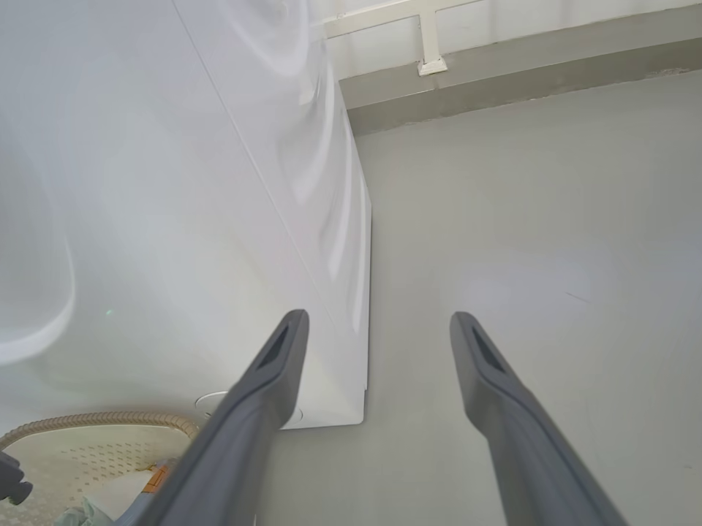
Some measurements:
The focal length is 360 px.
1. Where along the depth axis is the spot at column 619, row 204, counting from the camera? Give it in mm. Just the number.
521
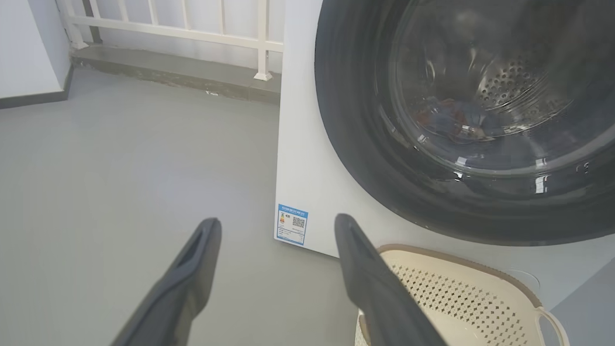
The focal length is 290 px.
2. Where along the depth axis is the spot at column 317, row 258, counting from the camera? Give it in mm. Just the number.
647
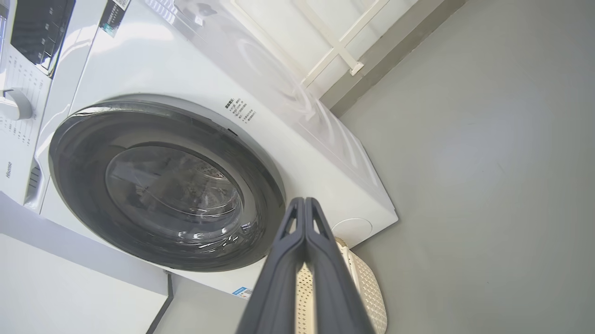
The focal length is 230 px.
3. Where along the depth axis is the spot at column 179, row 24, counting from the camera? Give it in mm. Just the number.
319
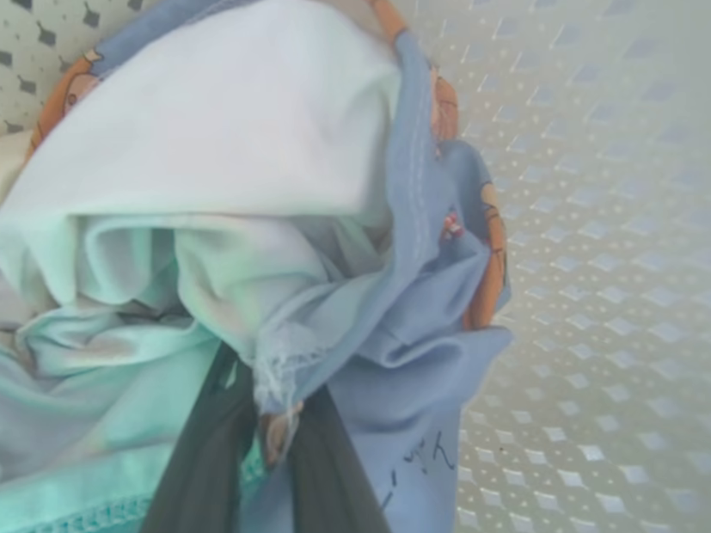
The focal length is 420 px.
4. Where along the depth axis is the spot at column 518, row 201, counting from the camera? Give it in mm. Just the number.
238
